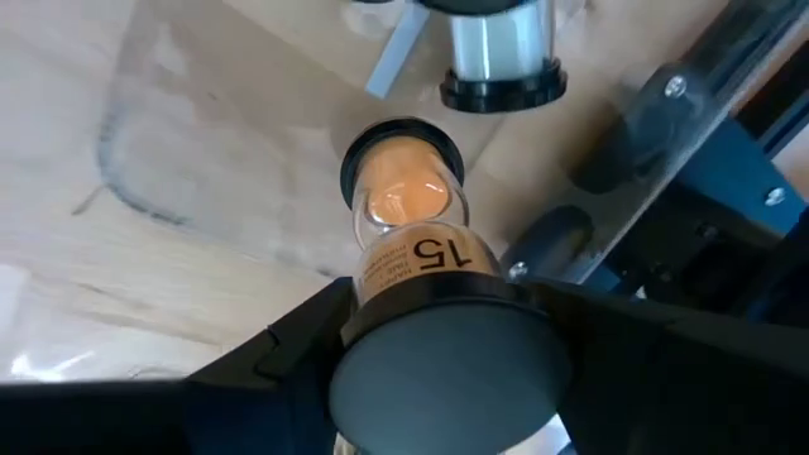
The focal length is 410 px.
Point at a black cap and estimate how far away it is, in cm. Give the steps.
Location: (478, 96)
Edge pixels: (442, 94), (565, 82)
Span in the image = √((565 − 442)² + (94 − 82)²) = 124 px
Real span ≈ 4.4 cm
Depth = focal length × real span ÷ span in the image = 410 × 4.4 ÷ 124 = 14.5 cm
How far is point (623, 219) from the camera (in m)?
0.18
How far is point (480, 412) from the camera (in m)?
0.08
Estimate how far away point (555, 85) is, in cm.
14.5
